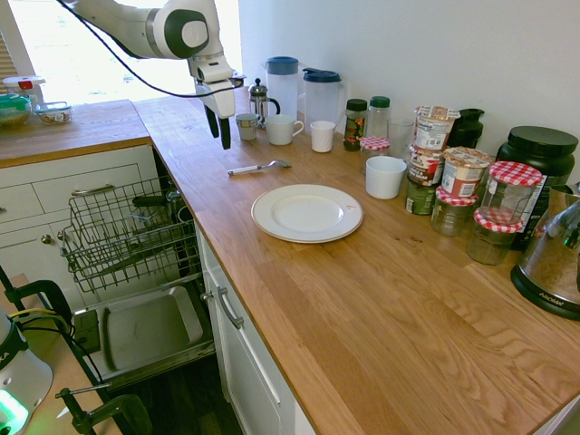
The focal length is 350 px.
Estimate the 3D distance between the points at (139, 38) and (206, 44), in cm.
12.8
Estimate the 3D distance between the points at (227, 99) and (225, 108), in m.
0.020
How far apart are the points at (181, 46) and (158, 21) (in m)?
0.057
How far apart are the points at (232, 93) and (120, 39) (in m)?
0.237
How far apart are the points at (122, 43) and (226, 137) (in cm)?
28.4
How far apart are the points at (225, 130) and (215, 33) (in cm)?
20.7
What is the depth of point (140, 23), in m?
0.673
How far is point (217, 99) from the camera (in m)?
0.762
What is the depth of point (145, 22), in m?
0.667
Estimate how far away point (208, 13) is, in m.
0.721
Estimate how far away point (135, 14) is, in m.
0.682
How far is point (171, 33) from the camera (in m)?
0.653
